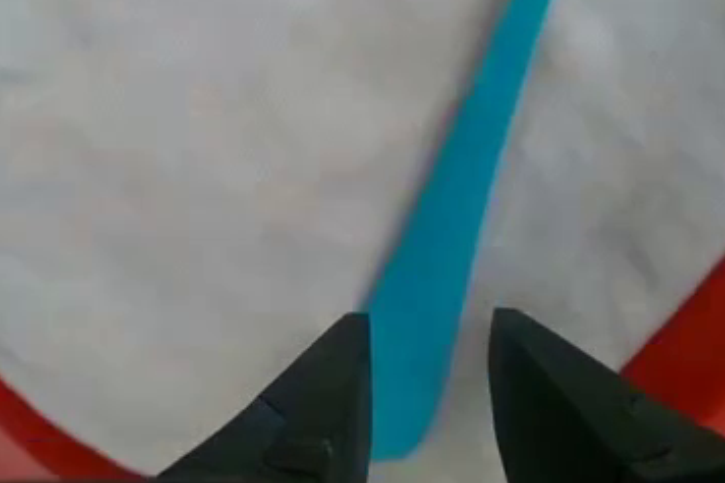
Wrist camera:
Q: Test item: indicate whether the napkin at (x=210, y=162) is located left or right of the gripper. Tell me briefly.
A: Compared with the jaws, the napkin at (x=210, y=162) is off to the left.
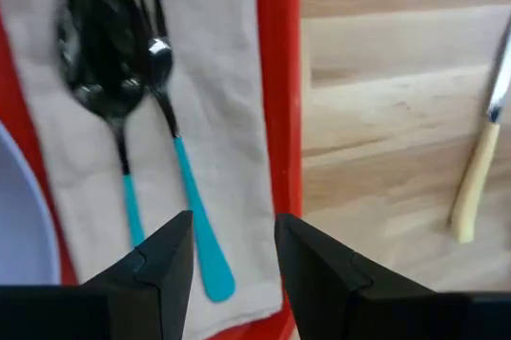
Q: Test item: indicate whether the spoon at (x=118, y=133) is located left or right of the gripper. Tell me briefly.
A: Compared with the jaws, the spoon at (x=118, y=133) is off to the left.
